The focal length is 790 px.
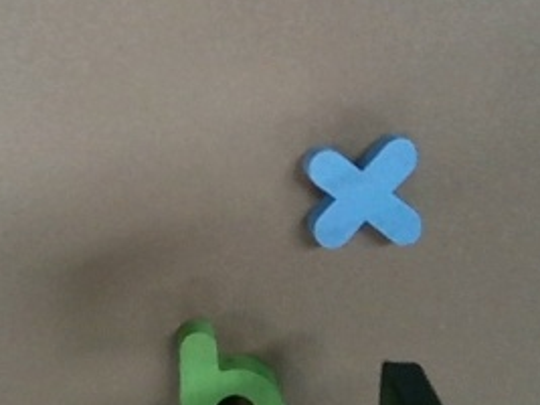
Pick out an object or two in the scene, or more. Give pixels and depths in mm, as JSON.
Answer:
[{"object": "blue cross-shaped letter", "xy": [367, 195], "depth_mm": 177}, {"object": "green letter", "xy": [229, 393], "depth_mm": 182}]

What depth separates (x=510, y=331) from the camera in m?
0.195

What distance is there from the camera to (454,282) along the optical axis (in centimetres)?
19.1

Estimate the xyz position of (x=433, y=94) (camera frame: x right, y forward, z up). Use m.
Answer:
(0.037, 0.181, 0.025)

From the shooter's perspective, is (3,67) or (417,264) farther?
(417,264)

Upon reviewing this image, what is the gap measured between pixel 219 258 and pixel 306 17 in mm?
58

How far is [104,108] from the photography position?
0.568 feet

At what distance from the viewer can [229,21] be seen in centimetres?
17.2

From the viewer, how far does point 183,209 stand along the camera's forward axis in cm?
18.0

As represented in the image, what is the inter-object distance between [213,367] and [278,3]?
0.272 ft

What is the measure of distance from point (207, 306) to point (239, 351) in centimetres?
1.3

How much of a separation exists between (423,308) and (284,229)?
1.50 inches

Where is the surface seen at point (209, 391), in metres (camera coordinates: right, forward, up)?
(-0.014, 0.182, -0.042)

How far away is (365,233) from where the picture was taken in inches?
7.33

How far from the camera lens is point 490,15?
17.8cm

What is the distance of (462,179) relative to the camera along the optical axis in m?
0.186
